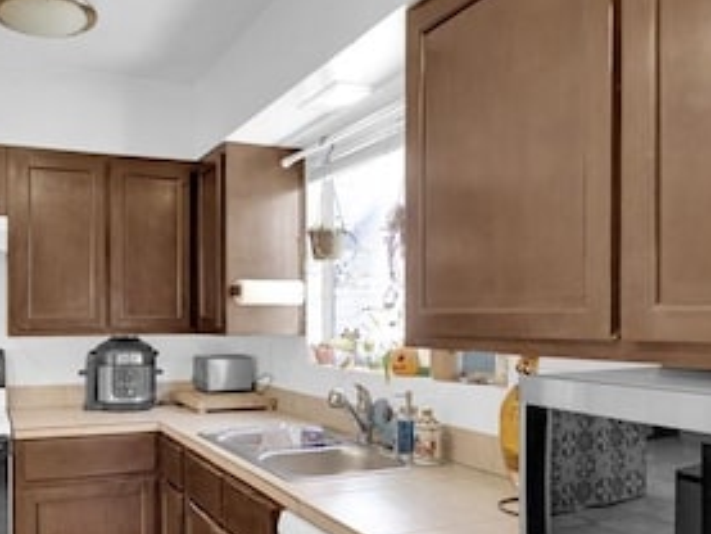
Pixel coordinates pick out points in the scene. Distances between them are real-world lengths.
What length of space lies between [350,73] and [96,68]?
150 cm

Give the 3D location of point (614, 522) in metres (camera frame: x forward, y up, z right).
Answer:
(1.09, -0.40, 0.39)

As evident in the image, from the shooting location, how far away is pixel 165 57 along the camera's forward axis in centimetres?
312

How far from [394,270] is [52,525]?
1726 mm

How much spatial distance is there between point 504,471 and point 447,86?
1.04 meters

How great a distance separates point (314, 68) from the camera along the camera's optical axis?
7.47 feet

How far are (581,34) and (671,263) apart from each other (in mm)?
453

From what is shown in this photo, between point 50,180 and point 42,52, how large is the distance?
1.82 feet

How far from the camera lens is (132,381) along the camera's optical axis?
10.1 feet

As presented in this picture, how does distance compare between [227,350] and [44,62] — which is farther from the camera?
[227,350]

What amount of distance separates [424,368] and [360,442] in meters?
0.37

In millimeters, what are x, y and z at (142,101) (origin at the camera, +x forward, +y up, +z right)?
(3375, 815, -1084)

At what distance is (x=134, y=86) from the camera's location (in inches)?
133

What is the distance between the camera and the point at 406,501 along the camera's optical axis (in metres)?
1.68

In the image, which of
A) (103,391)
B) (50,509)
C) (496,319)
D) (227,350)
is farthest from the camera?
(227,350)

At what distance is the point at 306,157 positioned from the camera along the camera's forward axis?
10.4 ft

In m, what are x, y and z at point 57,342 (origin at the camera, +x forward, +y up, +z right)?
(3.21, -0.38, -1.50)

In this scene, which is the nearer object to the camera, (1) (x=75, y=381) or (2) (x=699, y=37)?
(2) (x=699, y=37)

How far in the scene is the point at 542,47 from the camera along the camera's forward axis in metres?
1.43

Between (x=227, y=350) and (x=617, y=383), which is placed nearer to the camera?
(x=617, y=383)

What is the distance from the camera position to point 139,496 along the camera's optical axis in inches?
109

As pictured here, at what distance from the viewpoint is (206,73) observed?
3.31 metres

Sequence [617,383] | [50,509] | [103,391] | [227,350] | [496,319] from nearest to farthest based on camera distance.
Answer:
[617,383] → [496,319] → [50,509] → [103,391] → [227,350]
